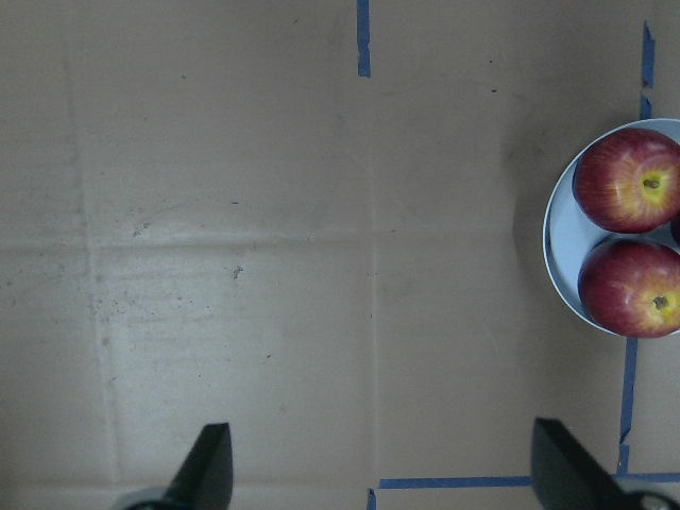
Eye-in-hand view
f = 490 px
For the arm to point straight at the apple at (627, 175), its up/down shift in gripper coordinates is 9.5 centimeters up.
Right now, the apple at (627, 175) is 29.0 centimeters from the gripper tips.
